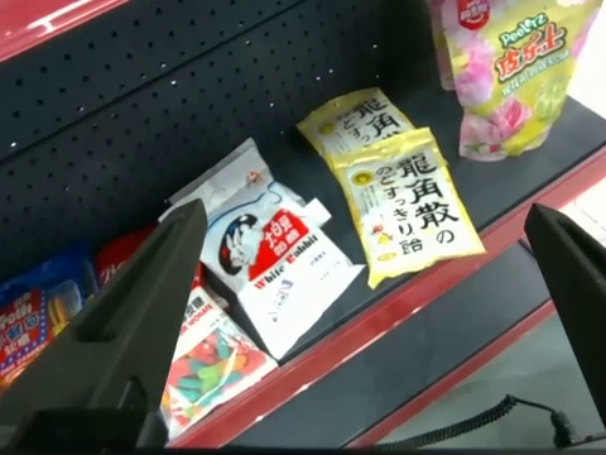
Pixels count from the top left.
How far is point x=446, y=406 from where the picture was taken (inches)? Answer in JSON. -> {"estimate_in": 32.6}
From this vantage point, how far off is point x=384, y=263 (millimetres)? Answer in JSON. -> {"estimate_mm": 451}
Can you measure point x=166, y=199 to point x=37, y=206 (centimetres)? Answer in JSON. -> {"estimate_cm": 14.5}
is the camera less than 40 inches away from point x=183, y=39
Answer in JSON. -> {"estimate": true}
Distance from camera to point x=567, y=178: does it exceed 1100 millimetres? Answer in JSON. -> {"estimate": false}
